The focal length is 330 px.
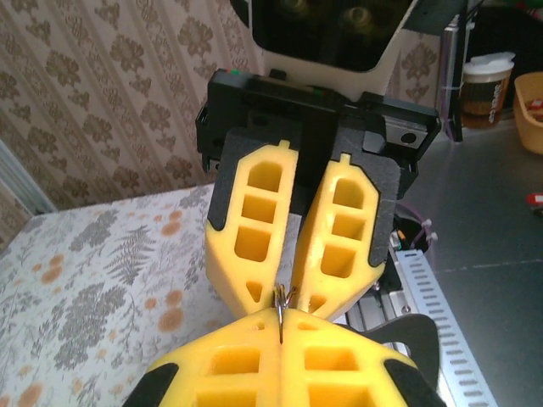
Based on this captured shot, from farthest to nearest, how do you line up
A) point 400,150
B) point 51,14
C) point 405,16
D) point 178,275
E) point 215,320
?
1. point 51,14
2. point 178,275
3. point 215,320
4. point 400,150
5. point 405,16

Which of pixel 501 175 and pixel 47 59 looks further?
pixel 47 59

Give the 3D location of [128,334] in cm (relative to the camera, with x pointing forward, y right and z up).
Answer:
(49.0, -21.8, -19.5)

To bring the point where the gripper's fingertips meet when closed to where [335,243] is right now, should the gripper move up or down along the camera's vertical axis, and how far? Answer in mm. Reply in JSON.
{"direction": "up", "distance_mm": 21}

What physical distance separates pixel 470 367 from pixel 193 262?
42.6 centimetres

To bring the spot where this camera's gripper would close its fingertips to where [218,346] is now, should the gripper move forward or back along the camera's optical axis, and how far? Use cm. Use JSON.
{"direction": "back", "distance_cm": 2.3}

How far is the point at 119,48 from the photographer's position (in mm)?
636

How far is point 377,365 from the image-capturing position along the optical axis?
0.062 meters

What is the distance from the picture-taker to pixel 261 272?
104mm

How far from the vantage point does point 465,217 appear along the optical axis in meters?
0.531

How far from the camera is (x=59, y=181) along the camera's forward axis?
0.835 meters

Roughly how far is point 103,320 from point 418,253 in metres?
0.501

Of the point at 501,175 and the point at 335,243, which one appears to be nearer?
the point at 335,243

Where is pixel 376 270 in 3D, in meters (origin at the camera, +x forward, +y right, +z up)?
(0.109, 0.034, -0.022)

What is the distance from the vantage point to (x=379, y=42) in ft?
0.337

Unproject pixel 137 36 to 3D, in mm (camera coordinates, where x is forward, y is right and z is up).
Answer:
(622, -261, 320)

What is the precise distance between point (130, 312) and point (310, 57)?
1.708 ft

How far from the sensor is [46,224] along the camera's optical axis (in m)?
0.775

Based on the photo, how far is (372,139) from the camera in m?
0.124

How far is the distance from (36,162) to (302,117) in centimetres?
89.4

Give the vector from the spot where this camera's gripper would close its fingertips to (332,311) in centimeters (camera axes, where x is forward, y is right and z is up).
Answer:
(0.9, 1.6, 0.1)

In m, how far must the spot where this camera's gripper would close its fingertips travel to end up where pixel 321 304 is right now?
0.017

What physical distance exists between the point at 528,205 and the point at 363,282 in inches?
22.01

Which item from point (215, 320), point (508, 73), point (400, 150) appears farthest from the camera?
point (508, 73)

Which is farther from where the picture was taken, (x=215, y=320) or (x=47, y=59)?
(x=47, y=59)

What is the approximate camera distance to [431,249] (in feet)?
1.631

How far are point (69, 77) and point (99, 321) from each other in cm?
49.2
